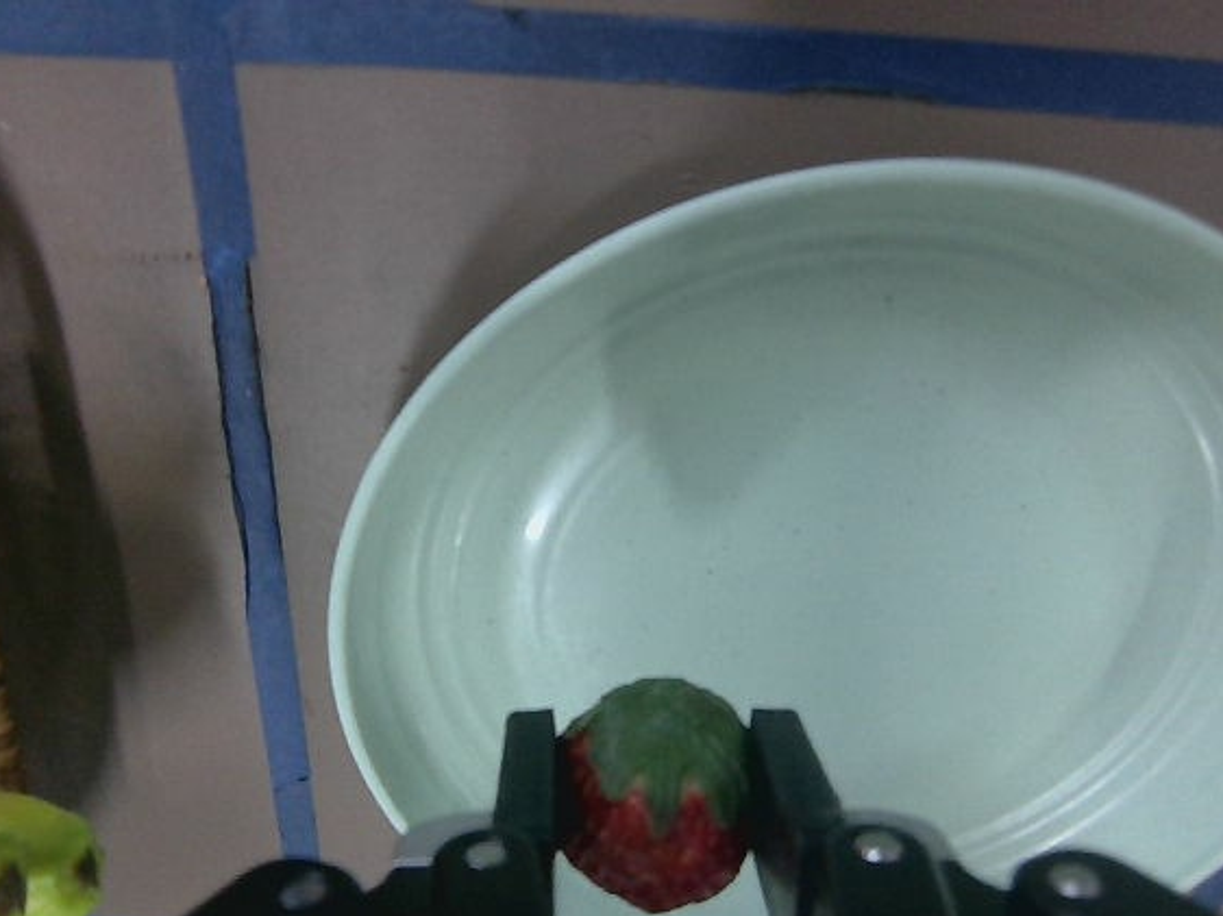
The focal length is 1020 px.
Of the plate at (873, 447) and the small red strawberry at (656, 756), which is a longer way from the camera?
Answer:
plate
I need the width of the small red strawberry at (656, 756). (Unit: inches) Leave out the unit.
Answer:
0.9
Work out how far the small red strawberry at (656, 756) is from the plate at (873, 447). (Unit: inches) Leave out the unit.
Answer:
3.1
